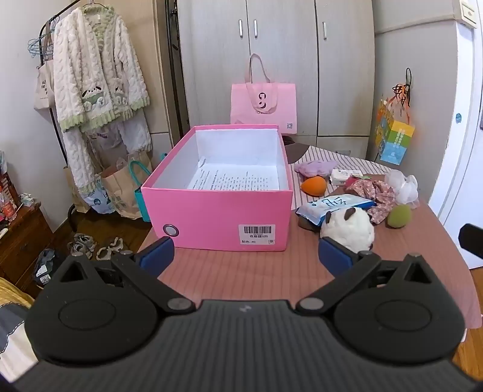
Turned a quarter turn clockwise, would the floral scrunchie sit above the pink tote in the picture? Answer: no
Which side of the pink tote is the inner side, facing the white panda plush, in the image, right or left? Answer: right
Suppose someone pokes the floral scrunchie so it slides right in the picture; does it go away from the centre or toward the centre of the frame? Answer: away from the centre
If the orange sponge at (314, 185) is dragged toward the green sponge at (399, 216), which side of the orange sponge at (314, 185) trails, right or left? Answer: left
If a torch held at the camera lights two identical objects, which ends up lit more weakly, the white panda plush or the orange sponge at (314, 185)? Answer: the orange sponge
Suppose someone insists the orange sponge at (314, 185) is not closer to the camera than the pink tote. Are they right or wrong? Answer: wrong
